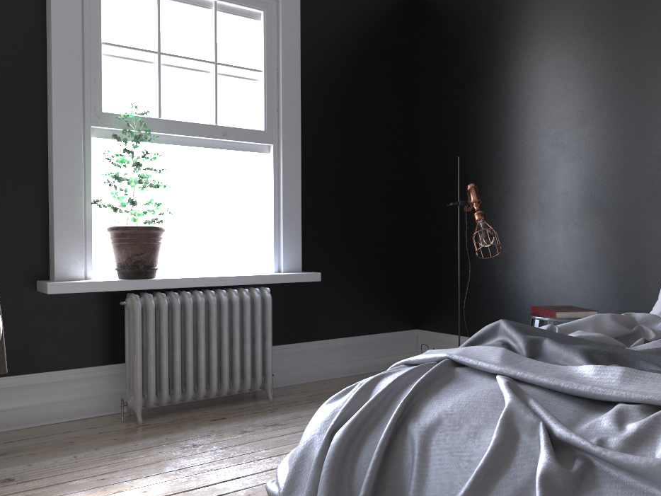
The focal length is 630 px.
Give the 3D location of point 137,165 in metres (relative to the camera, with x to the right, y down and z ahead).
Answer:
(-1.21, -0.52, 3.94)

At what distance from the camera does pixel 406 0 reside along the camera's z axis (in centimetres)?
580

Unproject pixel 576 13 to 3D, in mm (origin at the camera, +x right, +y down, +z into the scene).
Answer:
(1773, -1694, 4563)

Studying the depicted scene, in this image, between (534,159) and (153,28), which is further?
(534,159)

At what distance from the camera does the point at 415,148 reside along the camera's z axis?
5.87 metres

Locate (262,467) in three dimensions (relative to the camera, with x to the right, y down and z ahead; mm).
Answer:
(-344, 1118, 3181)

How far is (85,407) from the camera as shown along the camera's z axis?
4070mm

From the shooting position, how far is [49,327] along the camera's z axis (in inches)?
157

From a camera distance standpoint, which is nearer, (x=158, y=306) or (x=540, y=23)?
(x=158, y=306)

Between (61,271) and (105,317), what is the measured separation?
0.47m

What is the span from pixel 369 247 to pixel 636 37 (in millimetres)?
2568

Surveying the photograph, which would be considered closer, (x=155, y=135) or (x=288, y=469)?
(x=288, y=469)

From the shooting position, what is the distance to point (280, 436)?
3698 millimetres

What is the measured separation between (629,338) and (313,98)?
3.26 m

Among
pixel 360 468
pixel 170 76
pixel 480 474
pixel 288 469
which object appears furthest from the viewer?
pixel 170 76

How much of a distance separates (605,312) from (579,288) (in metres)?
0.25

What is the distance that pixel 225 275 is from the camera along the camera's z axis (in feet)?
14.7

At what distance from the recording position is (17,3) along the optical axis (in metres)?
3.87

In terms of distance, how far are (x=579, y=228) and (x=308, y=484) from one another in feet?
10.6

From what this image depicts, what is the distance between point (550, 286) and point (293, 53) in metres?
2.66

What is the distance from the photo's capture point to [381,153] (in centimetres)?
563

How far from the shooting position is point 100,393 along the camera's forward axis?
415 centimetres

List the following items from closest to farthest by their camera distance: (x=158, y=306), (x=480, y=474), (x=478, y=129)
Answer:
1. (x=480, y=474)
2. (x=158, y=306)
3. (x=478, y=129)
